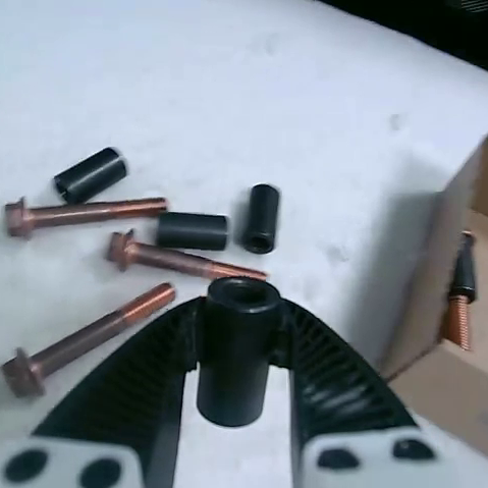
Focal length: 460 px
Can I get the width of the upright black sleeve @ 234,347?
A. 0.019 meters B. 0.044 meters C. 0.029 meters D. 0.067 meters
A
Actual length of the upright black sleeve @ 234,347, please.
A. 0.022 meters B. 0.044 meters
B
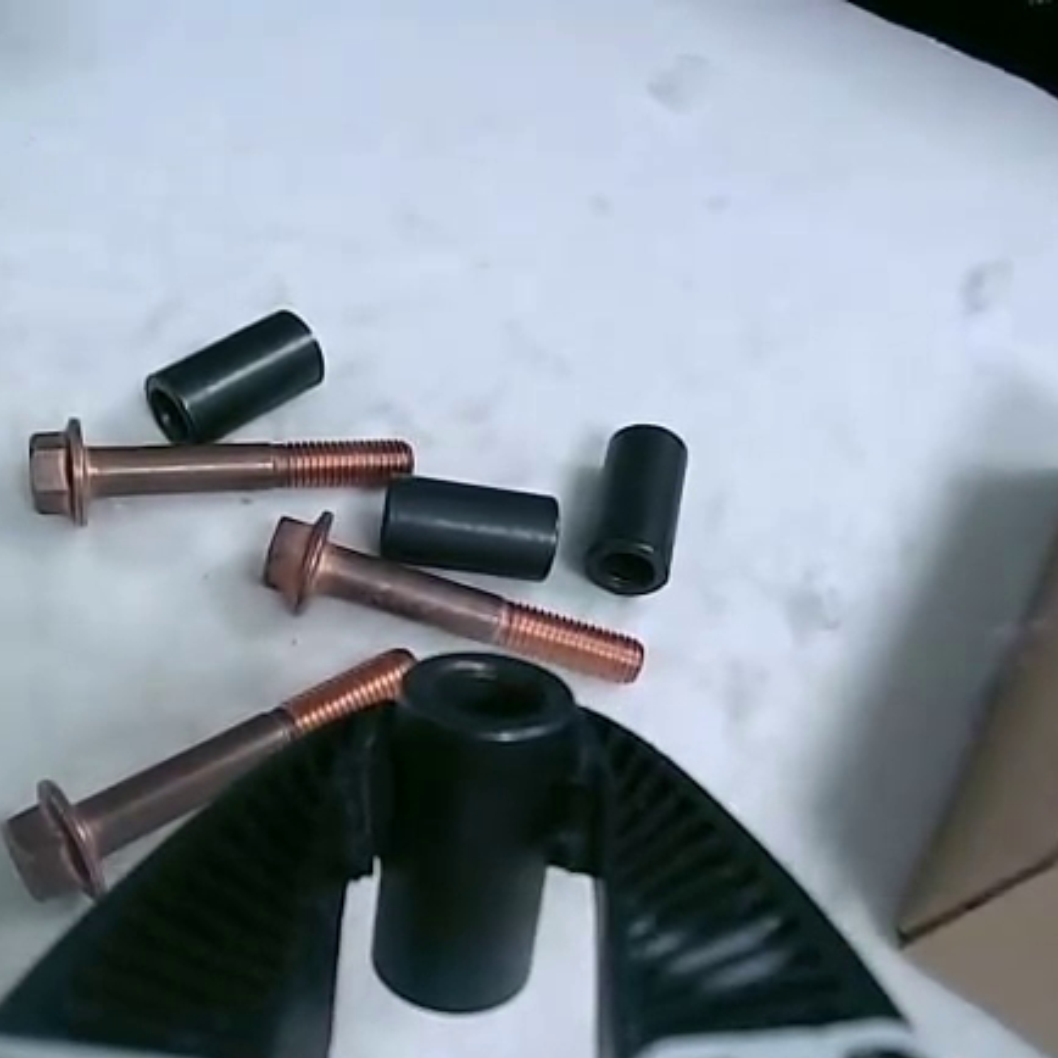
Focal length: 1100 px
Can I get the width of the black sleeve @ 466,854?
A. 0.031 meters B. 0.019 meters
B
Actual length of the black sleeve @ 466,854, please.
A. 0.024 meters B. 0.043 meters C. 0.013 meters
B
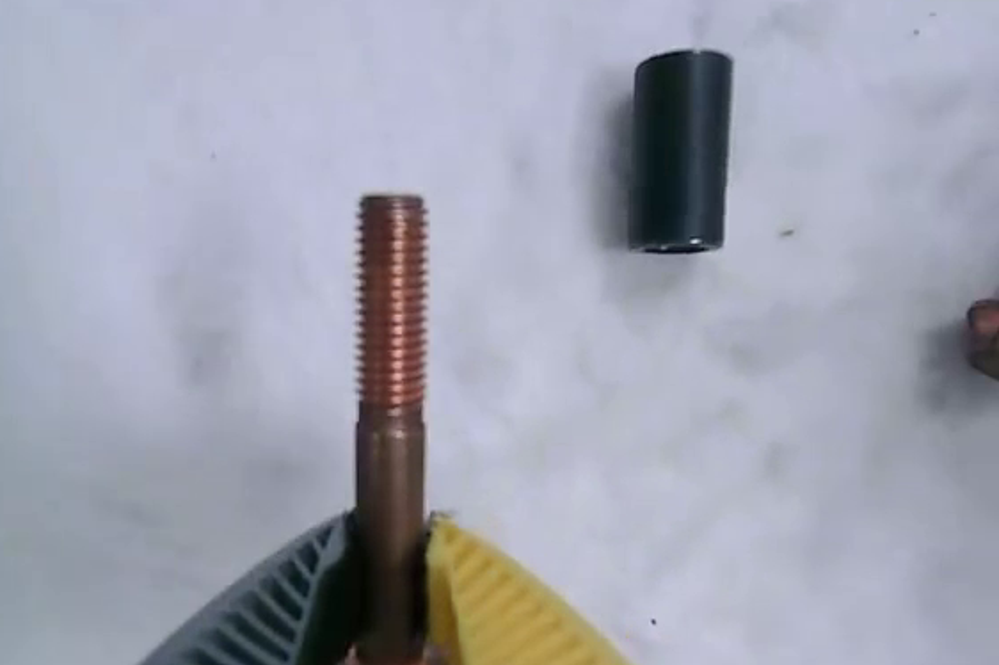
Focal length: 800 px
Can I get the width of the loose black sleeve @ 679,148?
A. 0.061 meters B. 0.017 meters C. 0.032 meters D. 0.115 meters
B
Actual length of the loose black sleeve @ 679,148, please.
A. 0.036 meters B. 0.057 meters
A
